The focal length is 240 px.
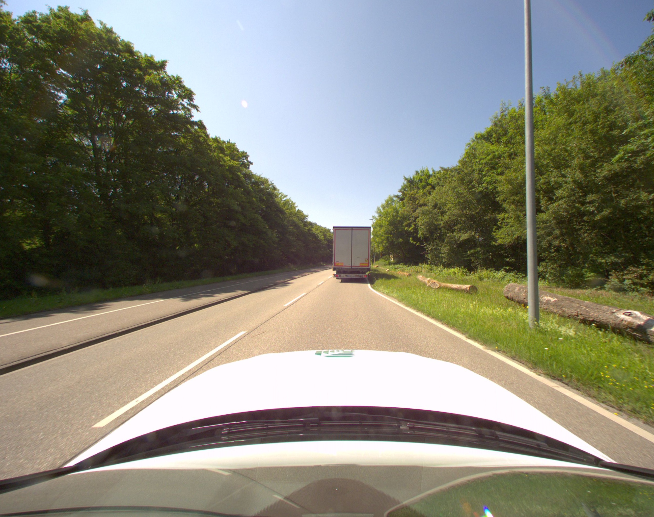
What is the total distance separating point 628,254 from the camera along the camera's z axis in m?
8.88

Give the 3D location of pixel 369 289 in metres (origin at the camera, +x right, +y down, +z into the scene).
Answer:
(1.92, 1.63, 12.47)

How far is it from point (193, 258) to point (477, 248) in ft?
79.7

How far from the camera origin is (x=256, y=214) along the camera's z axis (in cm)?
3138

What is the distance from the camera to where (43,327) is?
20.4 ft

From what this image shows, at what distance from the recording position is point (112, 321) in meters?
6.84

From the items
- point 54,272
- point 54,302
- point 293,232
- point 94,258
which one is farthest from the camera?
point 293,232

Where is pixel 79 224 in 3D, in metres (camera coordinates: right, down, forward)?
(-13.64, -1.75, 13.27)

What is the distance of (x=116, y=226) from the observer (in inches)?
654

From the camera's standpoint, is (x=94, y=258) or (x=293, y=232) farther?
(x=293, y=232)

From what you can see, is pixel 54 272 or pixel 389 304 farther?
pixel 54 272

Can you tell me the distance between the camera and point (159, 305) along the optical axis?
9154 mm

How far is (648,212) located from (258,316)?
13302mm

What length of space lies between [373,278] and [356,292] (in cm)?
689

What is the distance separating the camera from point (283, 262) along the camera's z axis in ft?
155

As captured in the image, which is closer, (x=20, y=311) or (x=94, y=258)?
(x=20, y=311)

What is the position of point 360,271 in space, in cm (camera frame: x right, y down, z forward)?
(190, 96, 1637)

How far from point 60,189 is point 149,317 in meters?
12.0

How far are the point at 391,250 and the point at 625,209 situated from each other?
26.1 meters

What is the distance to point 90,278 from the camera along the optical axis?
1438cm

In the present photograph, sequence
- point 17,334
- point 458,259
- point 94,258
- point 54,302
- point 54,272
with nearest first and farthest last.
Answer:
point 17,334
point 54,302
point 54,272
point 94,258
point 458,259

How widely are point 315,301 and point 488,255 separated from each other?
1566cm

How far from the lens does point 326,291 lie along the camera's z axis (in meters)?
11.6
